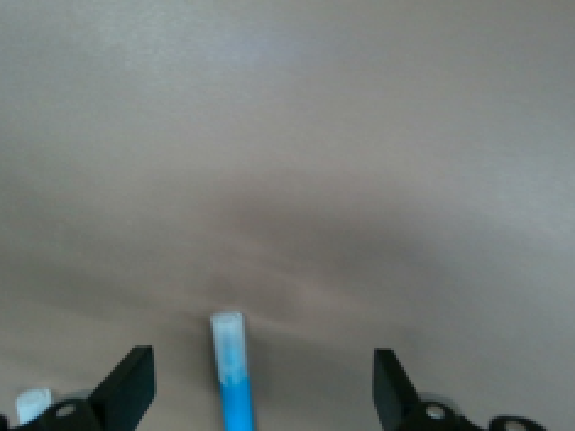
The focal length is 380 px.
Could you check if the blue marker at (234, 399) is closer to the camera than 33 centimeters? Yes.
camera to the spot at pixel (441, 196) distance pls About 18.3 centimeters.
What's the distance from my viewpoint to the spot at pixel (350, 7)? About 16.5 centimeters.
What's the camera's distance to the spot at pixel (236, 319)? About 19.4 centimeters.
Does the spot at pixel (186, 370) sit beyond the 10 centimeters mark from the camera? Yes.
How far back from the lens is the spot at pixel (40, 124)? About 17.4 centimeters.
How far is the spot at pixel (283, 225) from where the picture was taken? About 18.5 centimeters.
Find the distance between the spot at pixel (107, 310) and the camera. About 19.4 centimeters.
